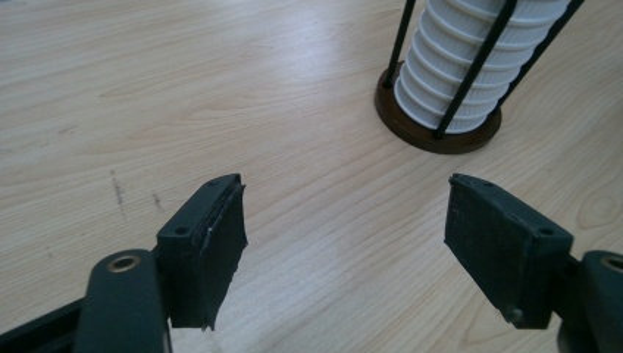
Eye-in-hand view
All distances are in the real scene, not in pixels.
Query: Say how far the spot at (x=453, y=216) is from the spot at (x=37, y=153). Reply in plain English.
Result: approx 10.6 inches
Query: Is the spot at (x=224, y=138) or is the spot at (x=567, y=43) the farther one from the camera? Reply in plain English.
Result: The farther one is the spot at (x=567, y=43).
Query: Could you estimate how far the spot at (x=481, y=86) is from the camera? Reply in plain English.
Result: Approximately 8.2 inches.
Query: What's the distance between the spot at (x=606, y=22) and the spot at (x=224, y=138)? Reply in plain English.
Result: Approximately 19.0 inches.
